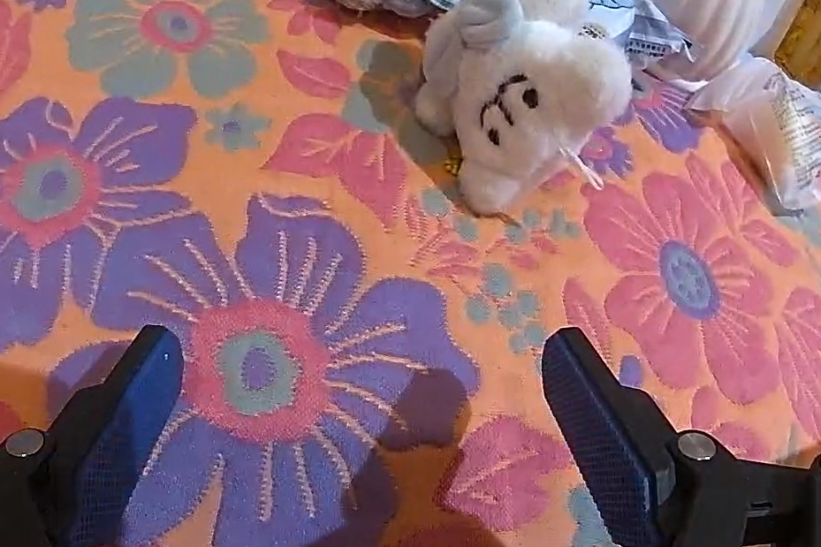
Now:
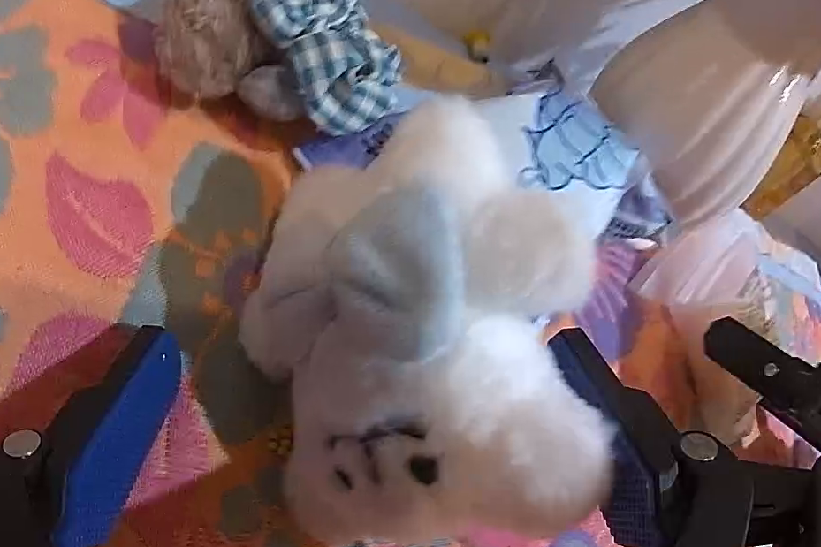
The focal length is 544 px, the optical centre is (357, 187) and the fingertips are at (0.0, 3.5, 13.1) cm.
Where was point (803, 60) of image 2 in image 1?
out of view
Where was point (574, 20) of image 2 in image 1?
out of view
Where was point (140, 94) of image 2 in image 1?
[322, 19]
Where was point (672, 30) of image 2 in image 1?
out of view
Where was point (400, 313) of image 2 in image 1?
[494, 21]
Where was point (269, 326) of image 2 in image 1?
[434, 90]
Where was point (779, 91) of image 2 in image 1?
out of view
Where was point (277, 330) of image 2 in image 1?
[436, 81]
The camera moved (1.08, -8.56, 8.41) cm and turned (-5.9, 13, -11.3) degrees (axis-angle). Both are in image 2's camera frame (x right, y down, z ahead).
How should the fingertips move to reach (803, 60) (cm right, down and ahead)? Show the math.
In image 1: out of view, so can't triangulate
Depth ≈ 16.3 cm
Right of the camera ≈ 18.3 cm
Down from the camera ≈ -5.2 cm
From the fingertips = (right, down, depth) − fingertips = (18.3, -5.2, 16.3) − (0.0, 3.5, 13.1) = (18.3, -8.7, 3.2) cm
Between the fingers? no
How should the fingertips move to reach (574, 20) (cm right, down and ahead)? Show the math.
In image 1: out of view, so can't triangulate
Depth ≈ 28.6 cm
Right of the camera ≈ 12.5 cm
Down from the camera ≈ -9.6 cm
From the fingertips = (right, down, depth) − fingertips = (12.5, -9.6, 28.6) − (0.0, 3.5, 13.1) = (12.5, -13.1, 15.5) cm
Between the fingers? no
